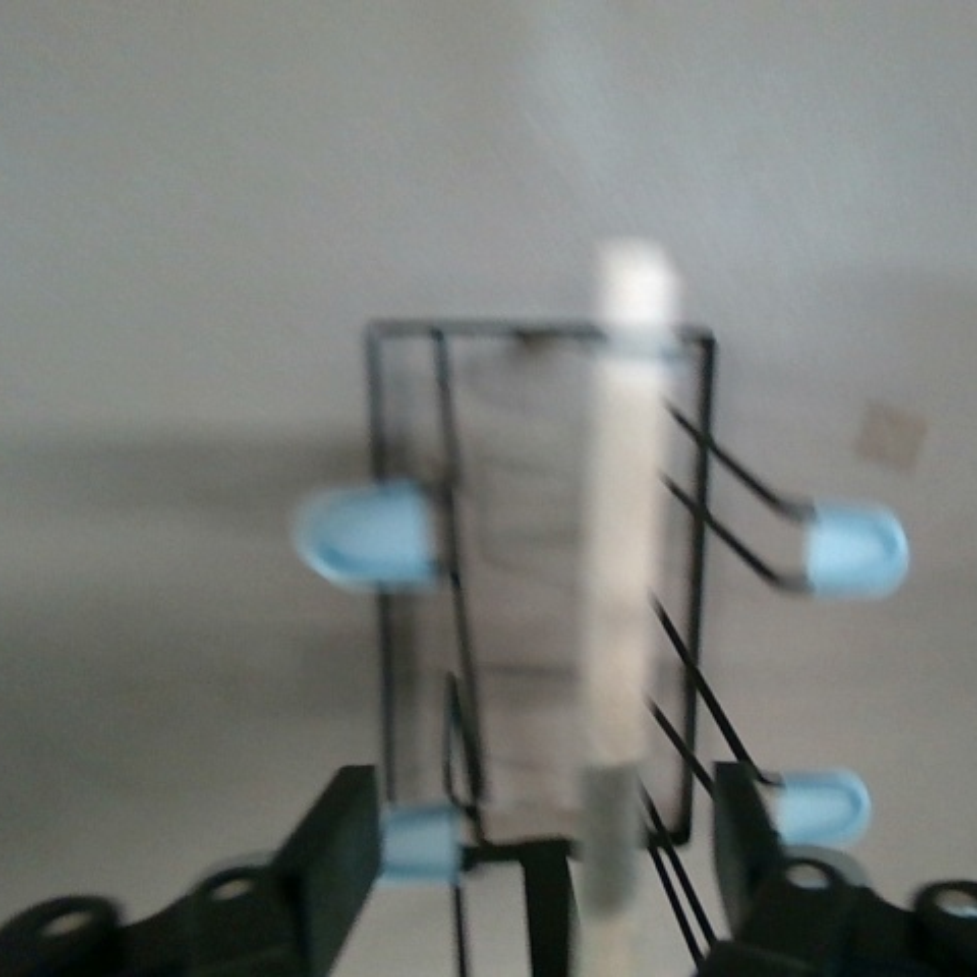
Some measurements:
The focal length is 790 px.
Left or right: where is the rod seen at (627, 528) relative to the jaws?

right

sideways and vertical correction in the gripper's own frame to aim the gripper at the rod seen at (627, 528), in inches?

right: 0.9 inches / up: 1.5 inches

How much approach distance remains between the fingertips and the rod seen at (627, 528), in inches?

5.5 inches

